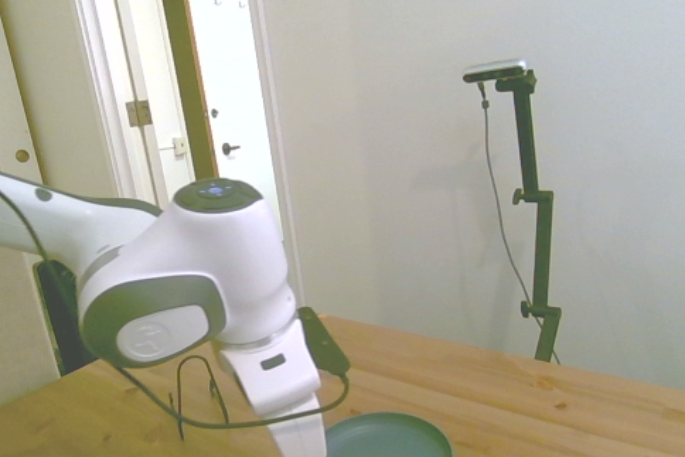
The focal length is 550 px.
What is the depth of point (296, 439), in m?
0.480
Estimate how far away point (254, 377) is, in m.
0.475
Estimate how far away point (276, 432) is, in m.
0.472
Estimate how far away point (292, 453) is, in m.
0.483
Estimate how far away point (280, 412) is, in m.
0.476
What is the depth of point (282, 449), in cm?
47.9
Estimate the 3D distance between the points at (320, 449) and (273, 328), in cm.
11.6
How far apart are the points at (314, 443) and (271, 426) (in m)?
0.046
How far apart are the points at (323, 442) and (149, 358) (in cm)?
17.2
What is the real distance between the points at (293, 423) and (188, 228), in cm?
19.1
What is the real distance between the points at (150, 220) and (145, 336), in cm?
12.8
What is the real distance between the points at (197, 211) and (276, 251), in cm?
7.6
